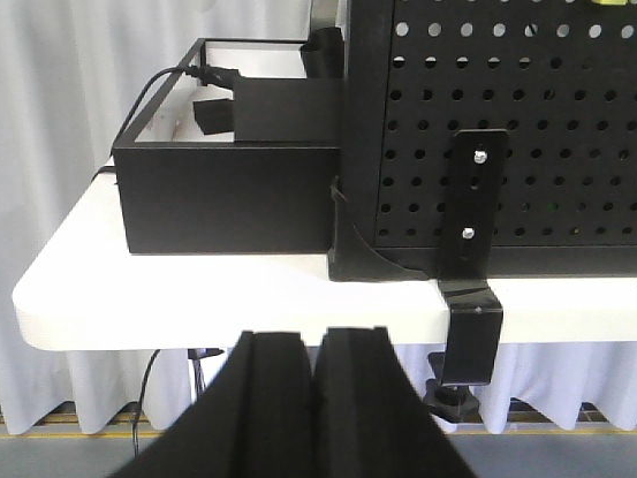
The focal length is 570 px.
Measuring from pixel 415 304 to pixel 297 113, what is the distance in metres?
0.135

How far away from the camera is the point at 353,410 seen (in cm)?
8.6

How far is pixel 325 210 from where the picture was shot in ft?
1.174

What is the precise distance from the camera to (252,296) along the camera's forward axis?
33.4cm

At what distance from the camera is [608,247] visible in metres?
0.344

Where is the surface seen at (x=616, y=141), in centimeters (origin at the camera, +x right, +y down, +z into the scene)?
(16.2, -5.3, 31.1)

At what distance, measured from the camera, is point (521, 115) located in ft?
0.990

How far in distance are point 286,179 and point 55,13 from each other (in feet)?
2.732

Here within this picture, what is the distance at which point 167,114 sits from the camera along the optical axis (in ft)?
1.499

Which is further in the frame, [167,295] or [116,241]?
[116,241]

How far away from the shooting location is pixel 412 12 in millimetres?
274

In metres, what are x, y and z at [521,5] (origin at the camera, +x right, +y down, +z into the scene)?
(0.098, -0.114, 0.276)

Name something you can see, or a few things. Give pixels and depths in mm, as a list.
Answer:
- black perforated panel (556,134): 308 mm
- white table (166,296): 332 mm
- black box (228,197): 350 mm
- black bracket (472,237): 330 mm

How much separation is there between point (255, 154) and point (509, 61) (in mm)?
149

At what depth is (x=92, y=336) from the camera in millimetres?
324

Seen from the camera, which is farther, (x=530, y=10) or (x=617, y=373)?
(x=617, y=373)

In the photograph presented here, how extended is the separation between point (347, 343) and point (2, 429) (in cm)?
149.1

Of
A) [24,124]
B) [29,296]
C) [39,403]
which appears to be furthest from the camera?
[39,403]
